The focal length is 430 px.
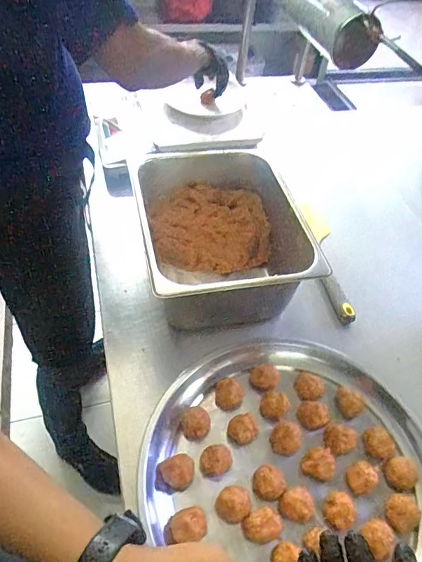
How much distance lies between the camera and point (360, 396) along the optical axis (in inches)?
24.70

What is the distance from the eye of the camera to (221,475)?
1.859 ft

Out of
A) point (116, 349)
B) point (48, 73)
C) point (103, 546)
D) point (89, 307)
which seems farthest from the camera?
point (89, 307)

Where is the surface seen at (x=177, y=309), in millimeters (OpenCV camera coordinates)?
(-57, 48, 718)

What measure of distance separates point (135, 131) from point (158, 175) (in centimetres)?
26.2

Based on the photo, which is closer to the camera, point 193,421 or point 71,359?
point 193,421

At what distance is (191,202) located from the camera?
81.4 cm

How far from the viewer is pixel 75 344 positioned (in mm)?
1123

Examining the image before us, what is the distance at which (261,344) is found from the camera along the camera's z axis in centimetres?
66.1

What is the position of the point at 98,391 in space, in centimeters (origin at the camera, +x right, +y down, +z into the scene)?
(-40.4, 39.5, 152.1)

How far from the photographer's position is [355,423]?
2.043 ft

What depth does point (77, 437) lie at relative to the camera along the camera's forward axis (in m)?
1.12

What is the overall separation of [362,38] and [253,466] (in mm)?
687

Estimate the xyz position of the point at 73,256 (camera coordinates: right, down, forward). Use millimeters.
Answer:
(-334, -59, 1037)

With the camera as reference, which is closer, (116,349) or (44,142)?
(116,349)

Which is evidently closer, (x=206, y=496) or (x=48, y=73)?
(x=206, y=496)

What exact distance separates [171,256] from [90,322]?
434 millimetres

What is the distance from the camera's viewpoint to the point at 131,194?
917 millimetres

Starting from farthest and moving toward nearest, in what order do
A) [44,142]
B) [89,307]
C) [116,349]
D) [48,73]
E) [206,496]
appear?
1. [89,307]
2. [44,142]
3. [116,349]
4. [48,73]
5. [206,496]

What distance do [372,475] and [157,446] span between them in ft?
0.94

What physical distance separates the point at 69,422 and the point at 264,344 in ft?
2.27

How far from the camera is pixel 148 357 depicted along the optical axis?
682 millimetres

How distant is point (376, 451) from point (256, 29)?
8.598ft
